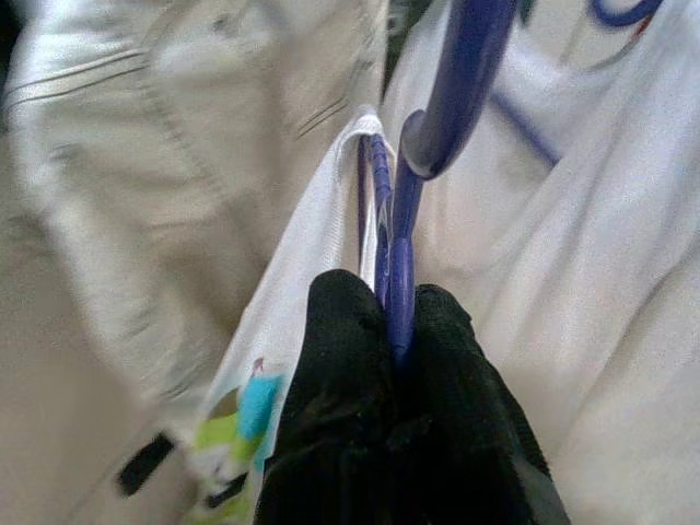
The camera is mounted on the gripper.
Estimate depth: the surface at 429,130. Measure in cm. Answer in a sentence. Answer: Relative to the camera, the surface at 429,130 sits at a depth of 6.1 cm.
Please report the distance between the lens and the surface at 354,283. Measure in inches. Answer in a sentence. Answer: Measured from the camera, the surface at 354,283 is 3.4 in away.
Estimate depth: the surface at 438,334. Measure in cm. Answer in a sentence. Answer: Along the camera's viewing axis, the surface at 438,334 is 7.3 cm out.
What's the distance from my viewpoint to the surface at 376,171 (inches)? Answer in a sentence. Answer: The surface at 376,171 sits 5.7 in from the camera.
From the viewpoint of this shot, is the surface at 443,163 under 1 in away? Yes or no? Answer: No.
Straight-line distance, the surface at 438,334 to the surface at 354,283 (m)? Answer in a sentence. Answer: Measured in 3D, the distance from the surface at 438,334 to the surface at 354,283 is 0.020 m.
